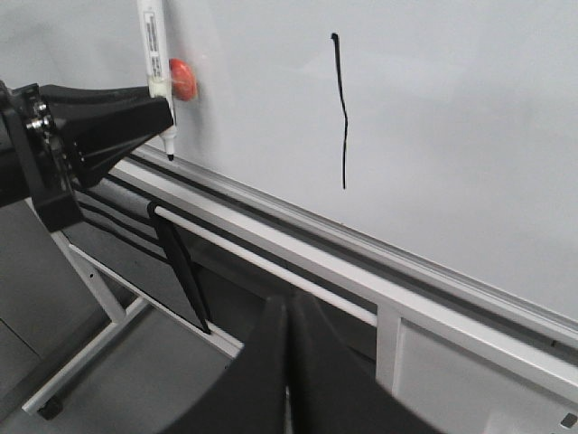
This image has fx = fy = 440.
does point (x=215, y=111) exceed 20 cm in distance from the camera
=> yep
Depth estimate for point (x=224, y=395), please. No need to be exact.
=> 7 cm or so.
Could you figure out which of point (x=230, y=385) and point (x=168, y=78) is farther away?
=> It's point (x=168, y=78).
what depth is point (x=237, y=83) at
No need to be exact.
=> About 30 cm from the camera.
